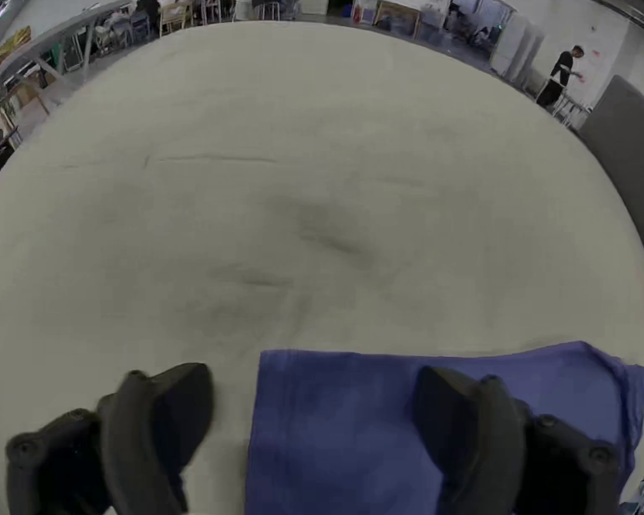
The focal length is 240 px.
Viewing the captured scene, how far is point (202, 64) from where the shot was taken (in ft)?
0.896

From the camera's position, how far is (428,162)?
8.49 inches

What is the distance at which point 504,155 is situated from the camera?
0.819 feet

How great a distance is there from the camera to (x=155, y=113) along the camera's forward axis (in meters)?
0.217

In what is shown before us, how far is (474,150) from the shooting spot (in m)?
0.236

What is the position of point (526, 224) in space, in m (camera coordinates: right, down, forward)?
(0.243, -0.040, 0.216)

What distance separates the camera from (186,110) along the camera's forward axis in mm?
217

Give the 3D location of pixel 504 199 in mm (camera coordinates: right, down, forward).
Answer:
(214, -69, 224)

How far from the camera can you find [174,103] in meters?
0.223

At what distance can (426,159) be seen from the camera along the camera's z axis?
216 millimetres

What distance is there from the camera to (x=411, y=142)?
0.221 metres
